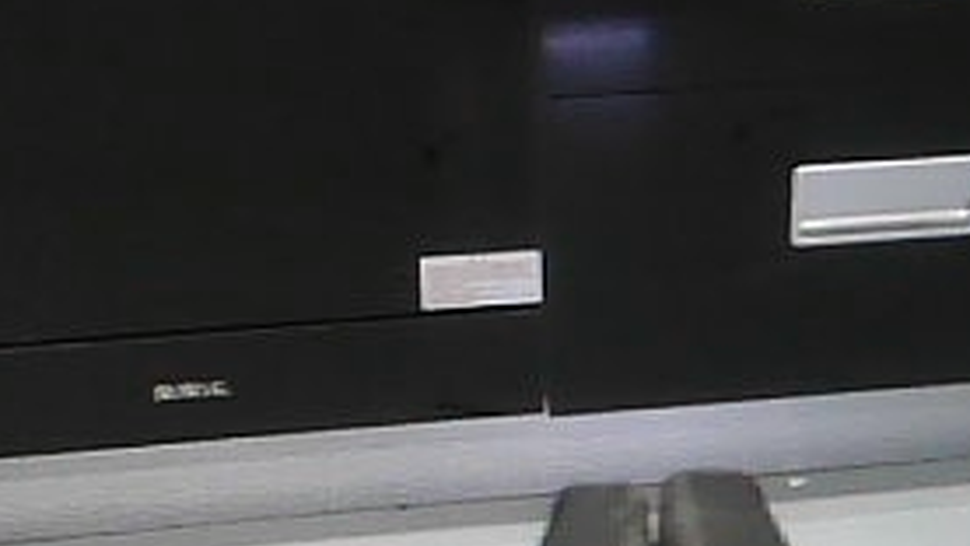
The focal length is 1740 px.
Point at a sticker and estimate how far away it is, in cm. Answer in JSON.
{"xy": [470, 278], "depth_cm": 147.6}
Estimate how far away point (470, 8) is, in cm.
134.0
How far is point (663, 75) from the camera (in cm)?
139.7
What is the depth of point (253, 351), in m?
1.48
